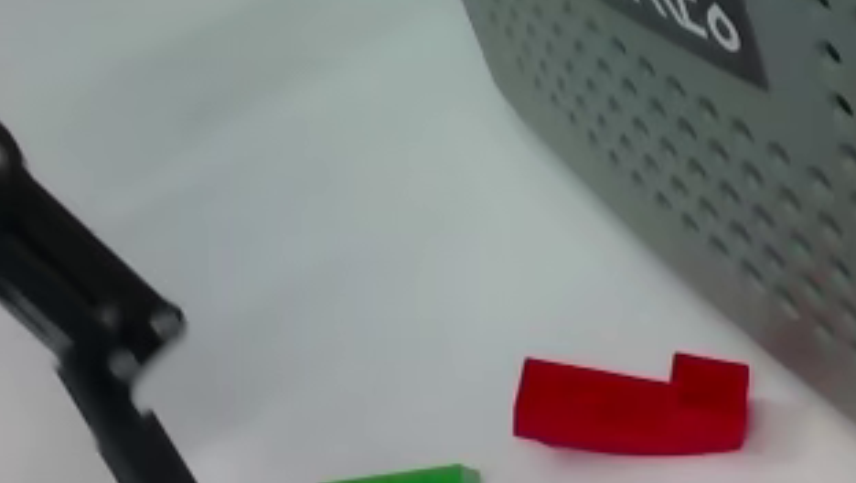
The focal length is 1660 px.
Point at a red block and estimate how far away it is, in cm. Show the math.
Pixel: (583, 410)
Edges: (517, 404), (747, 404)
Apparent size = 747 - 517 = 230 px
Real size ≈ 4.7 cm
Depth = focal length × real size / apparent size = 1660 × 4.7 / 230 = 33.9 cm
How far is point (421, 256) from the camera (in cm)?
42.3
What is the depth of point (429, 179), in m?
0.45
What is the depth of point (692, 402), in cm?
34.1
